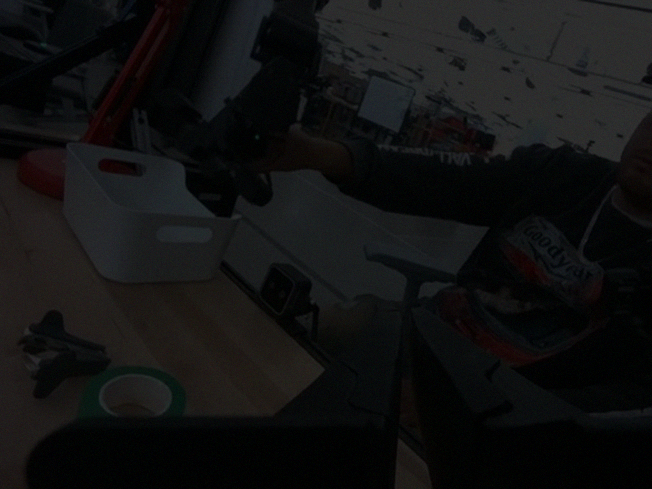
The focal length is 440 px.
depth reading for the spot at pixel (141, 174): 59 cm
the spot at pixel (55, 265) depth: 42 cm
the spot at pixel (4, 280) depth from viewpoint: 37 cm
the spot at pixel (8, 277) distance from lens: 38 cm
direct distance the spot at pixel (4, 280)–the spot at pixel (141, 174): 25 cm
